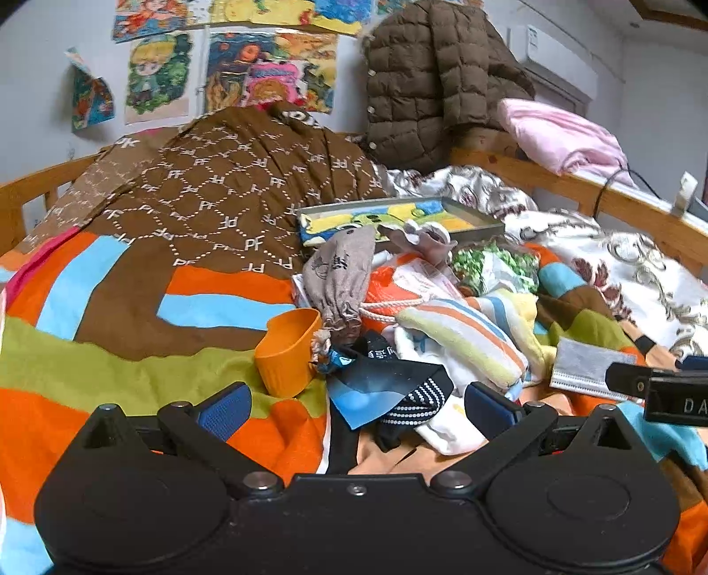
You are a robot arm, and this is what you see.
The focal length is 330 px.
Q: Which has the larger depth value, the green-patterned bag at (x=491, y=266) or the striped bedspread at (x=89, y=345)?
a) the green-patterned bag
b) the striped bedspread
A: a
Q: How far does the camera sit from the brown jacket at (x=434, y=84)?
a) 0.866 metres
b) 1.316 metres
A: a
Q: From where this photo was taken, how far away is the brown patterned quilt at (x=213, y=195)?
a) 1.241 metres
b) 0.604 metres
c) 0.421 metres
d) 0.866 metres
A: b
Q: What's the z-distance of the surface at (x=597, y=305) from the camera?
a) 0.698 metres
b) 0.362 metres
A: b
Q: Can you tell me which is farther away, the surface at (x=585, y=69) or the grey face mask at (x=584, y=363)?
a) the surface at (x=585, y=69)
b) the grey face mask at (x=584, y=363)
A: a
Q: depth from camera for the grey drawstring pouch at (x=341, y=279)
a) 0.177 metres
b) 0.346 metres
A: b
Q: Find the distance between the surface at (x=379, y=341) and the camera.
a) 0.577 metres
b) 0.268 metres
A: b
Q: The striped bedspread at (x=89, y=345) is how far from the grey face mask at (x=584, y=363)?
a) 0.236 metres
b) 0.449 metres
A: b
